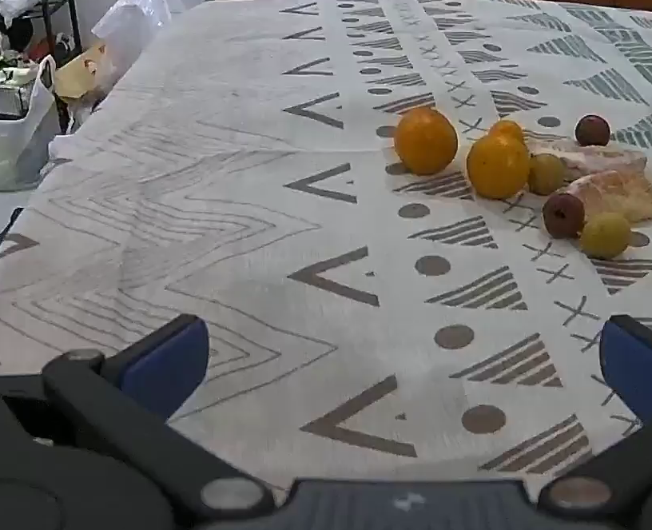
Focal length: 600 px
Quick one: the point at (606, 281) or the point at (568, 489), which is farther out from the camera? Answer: The point at (606, 281)
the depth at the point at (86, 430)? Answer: About 8.1 cm
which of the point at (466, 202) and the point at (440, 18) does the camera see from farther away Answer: The point at (440, 18)
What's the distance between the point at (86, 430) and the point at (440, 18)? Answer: About 58.4 cm
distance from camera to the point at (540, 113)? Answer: About 42.0 cm
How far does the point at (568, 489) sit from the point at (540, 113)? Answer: About 40.8 cm
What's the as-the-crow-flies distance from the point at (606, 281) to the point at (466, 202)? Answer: About 9.7 cm
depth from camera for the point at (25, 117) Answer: About 151.9 cm
